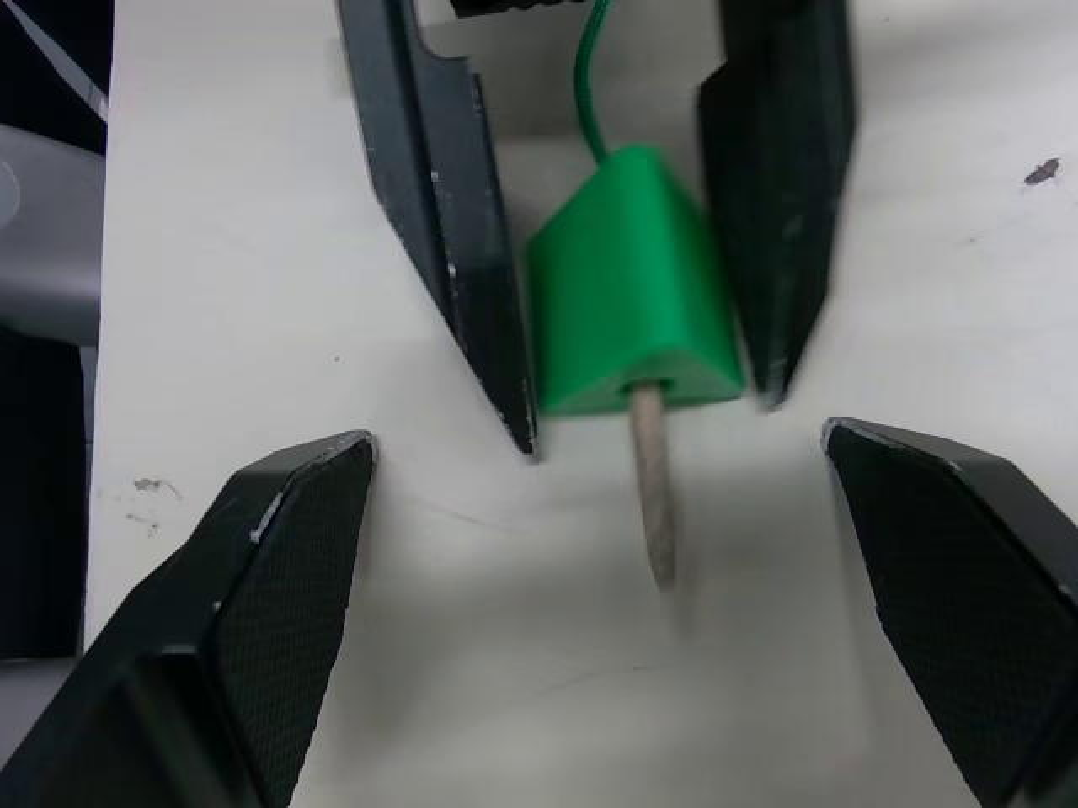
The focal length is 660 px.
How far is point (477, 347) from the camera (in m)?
0.09
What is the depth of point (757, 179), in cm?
9.0
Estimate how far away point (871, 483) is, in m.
0.09
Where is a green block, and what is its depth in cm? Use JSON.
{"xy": [630, 298], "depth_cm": 8.4}
